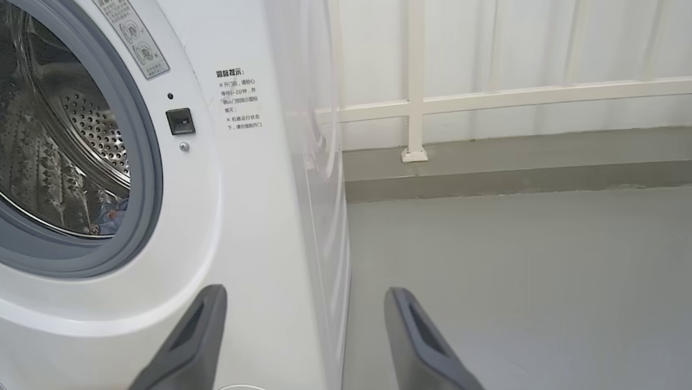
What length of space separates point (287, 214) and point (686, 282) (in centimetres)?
81.0

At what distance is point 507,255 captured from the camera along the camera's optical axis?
0.897 metres

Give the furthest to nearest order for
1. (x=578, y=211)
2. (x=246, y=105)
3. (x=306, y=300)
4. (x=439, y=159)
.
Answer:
(x=439, y=159) > (x=578, y=211) > (x=306, y=300) > (x=246, y=105)

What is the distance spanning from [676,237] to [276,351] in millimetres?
909

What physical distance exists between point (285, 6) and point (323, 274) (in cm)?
28.0

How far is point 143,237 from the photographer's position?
0.403 metres

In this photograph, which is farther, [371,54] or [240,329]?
[371,54]

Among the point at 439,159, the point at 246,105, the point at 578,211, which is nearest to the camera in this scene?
the point at 246,105

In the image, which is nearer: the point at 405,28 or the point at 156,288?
the point at 156,288

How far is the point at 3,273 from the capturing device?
17.08 inches

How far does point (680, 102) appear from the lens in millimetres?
1224

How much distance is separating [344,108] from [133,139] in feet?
2.607

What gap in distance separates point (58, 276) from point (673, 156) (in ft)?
4.403

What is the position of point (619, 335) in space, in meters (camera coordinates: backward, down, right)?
(-0.682, 0.230, 0.445)

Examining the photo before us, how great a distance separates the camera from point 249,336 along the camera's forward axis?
1.426 ft

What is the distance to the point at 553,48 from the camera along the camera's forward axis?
1088mm

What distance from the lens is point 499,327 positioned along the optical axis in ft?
2.343

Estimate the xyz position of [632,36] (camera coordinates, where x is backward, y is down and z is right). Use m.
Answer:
(-1.076, -0.383, 0.692)

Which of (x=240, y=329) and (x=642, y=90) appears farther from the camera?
(x=642, y=90)

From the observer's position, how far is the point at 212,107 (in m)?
0.318

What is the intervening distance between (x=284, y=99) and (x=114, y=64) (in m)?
0.147

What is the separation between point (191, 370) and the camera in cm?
7.0

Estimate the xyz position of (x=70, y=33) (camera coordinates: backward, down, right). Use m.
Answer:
(-0.306, -0.132, -0.222)
